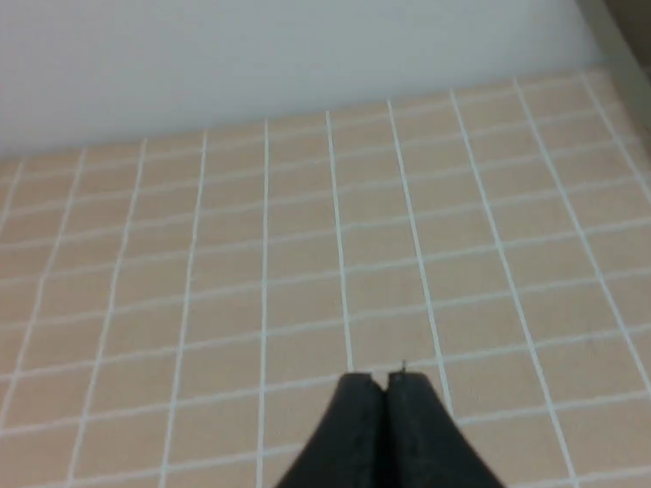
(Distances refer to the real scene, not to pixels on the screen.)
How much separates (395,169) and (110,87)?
0.232 metres

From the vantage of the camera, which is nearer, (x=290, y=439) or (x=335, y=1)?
(x=290, y=439)

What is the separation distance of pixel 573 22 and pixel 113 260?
0.366 metres

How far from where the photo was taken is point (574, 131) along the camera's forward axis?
523mm

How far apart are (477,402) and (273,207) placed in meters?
0.208

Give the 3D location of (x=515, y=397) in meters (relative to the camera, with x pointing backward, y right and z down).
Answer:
(-0.383, 0.094, 0.076)

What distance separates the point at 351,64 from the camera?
588 millimetres

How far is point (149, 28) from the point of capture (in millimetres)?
569

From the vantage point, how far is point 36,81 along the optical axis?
1.973ft

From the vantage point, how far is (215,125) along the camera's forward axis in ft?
2.052

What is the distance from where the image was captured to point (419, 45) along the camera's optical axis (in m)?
0.578

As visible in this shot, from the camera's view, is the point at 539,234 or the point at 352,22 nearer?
the point at 539,234

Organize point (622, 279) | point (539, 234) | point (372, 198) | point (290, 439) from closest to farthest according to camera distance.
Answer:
1. point (290, 439)
2. point (622, 279)
3. point (539, 234)
4. point (372, 198)

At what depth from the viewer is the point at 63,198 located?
581mm

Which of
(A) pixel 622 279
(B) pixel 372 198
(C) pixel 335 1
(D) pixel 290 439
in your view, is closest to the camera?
(D) pixel 290 439

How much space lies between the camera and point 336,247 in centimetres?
48.8

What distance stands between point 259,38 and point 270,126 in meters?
0.066

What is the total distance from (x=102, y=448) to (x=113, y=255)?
150 millimetres

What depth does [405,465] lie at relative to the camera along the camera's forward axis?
0.088 metres

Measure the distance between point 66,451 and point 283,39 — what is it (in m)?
0.320

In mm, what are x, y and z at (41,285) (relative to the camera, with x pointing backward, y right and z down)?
(-516, -183, 27)

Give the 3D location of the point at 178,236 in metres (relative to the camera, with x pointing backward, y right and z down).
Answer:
(-0.526, -0.097, -0.005)

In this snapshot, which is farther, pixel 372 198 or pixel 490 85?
pixel 490 85
